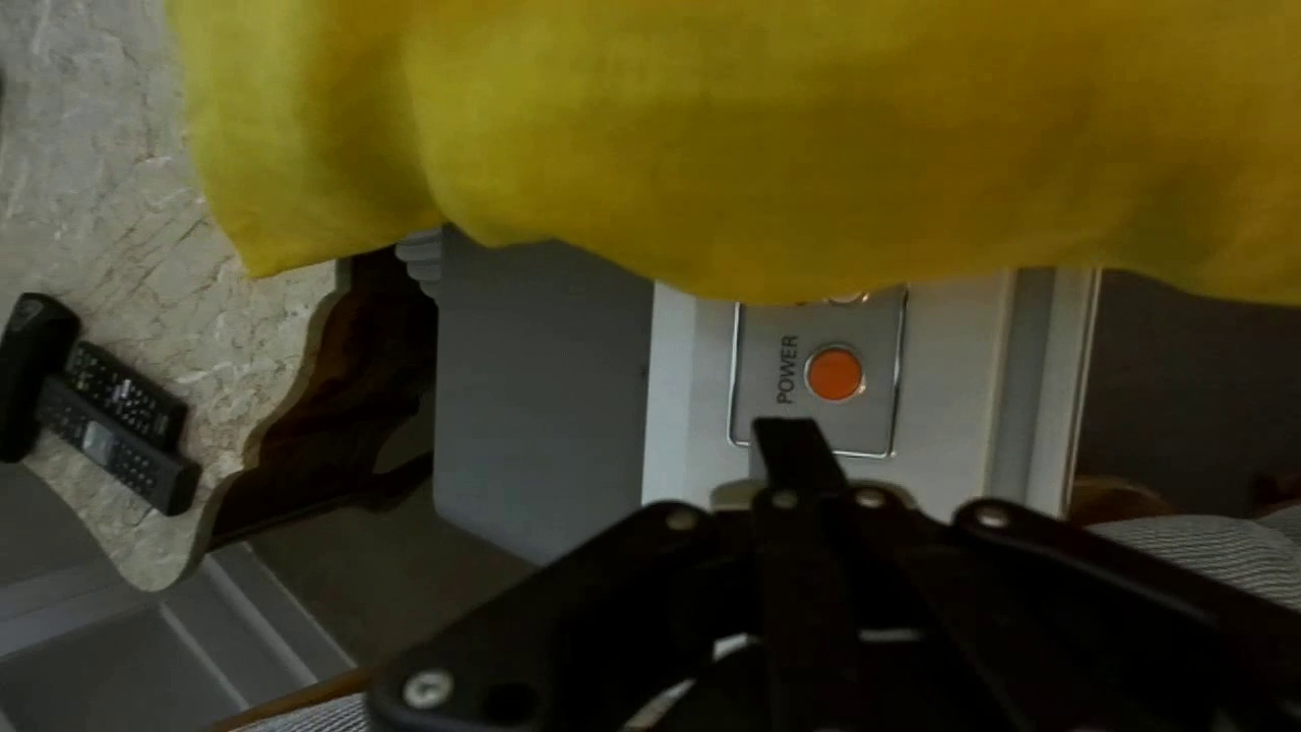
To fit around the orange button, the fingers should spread 0.6 inches.
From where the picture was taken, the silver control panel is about 8.5 inches away.
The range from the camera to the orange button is 8.5 inches.
